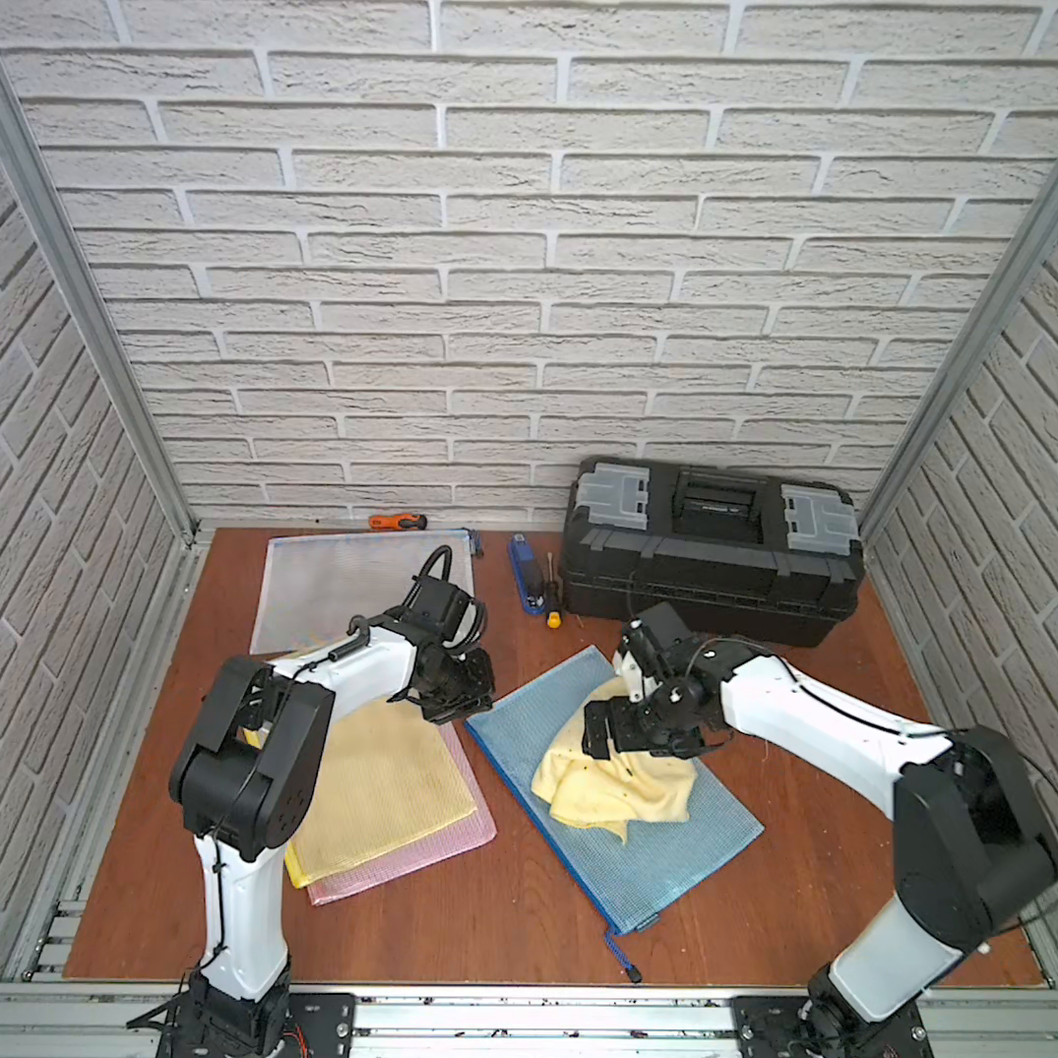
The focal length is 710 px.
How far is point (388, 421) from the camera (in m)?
1.098
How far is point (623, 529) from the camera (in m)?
0.986
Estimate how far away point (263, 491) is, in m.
1.224
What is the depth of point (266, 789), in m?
0.524
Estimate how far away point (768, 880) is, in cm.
86.7
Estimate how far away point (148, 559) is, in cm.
115.6
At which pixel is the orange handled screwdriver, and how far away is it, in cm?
(400, 521), 123.1 cm
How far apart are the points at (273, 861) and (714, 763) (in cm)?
60.5
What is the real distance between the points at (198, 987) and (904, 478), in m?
1.189
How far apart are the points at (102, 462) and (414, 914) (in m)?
0.753
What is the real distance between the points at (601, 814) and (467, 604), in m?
0.311
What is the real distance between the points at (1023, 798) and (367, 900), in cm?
66.4
